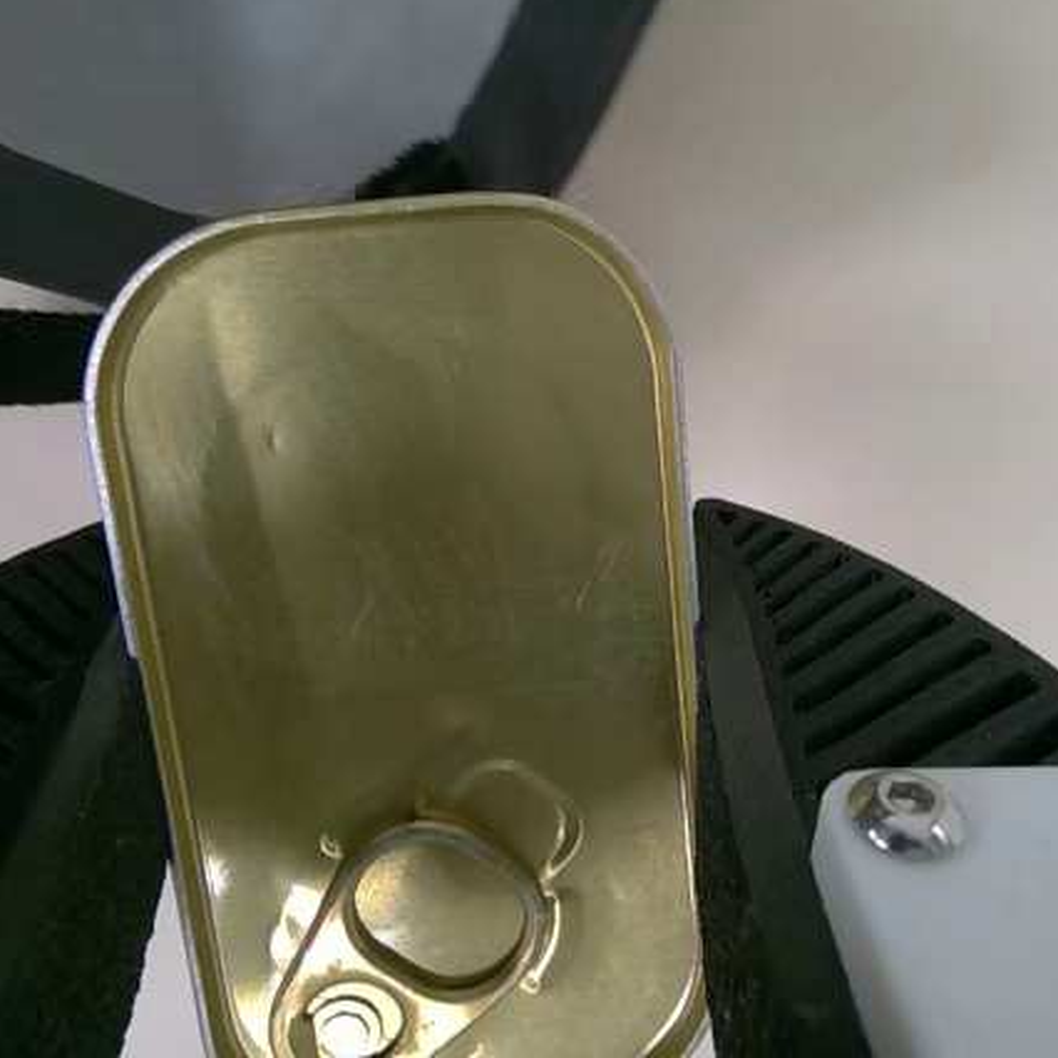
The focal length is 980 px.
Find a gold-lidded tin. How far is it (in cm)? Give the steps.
Location: (383, 425)
Endpoints: (139, 656), (691, 616)
Size in the image = √((691 − 139)² + (656 − 616)²) = 553 px
Physical size ≈ 5.3 cm
Distance from the camera = focal length × physical size / size in the image = 980 × 5.3 / 553 = 9.4 cm
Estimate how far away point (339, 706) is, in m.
0.09
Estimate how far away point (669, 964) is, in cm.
9.8
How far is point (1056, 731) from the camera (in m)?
0.07
